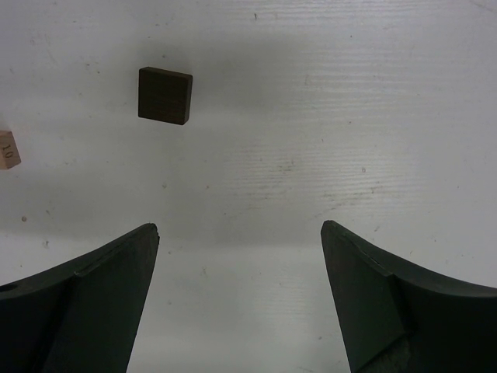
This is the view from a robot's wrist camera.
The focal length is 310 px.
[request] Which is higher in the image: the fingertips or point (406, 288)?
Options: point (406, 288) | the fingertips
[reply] the fingertips
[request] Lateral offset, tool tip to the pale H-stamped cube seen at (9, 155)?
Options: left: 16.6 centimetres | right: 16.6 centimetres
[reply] left: 16.6 centimetres
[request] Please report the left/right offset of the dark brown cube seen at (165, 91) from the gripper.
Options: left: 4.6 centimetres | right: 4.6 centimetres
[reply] left: 4.6 centimetres
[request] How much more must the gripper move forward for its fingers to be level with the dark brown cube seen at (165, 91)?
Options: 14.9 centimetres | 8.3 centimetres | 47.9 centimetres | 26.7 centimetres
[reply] 8.3 centimetres
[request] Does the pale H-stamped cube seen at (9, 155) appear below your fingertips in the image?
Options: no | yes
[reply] no
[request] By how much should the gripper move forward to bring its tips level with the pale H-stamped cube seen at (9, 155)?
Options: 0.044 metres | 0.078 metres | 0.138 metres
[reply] 0.078 metres
